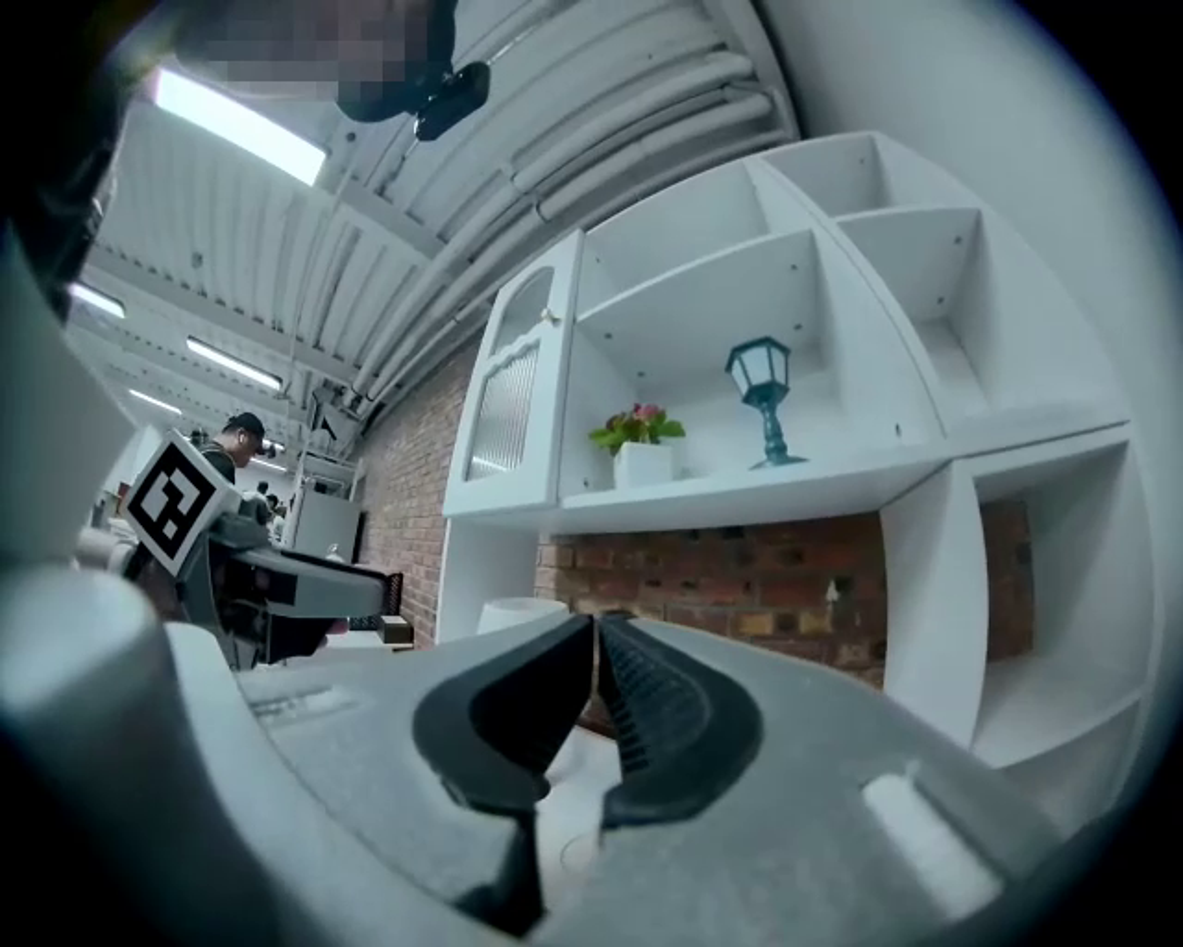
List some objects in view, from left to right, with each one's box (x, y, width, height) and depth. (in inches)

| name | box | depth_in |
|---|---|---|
| white lampshade | [477, 597, 92, 37] | 15.7 |
| potted plant | [590, 403, 96, 85] | 14.8 |
| teal lantern | [726, 337, 80, 131] | 11.2 |

